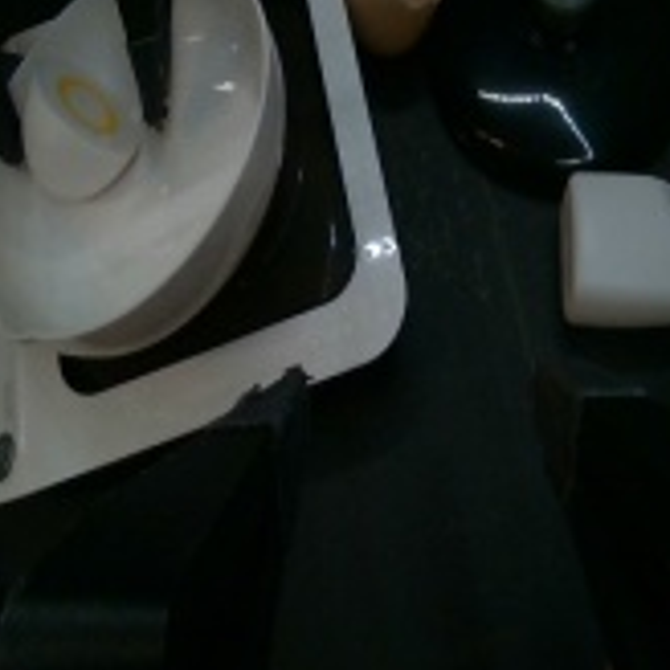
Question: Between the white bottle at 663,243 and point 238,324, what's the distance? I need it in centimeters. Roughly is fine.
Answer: Best guess: 17 cm.

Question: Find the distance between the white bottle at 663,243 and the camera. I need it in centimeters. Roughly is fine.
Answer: Maybe 23 cm.

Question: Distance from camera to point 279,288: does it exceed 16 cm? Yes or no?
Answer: yes

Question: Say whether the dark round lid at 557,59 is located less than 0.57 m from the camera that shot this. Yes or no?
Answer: yes

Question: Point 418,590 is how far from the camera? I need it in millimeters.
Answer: About 250 mm from the camera.

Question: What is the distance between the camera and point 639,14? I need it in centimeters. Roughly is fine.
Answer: Looks like 27 cm.

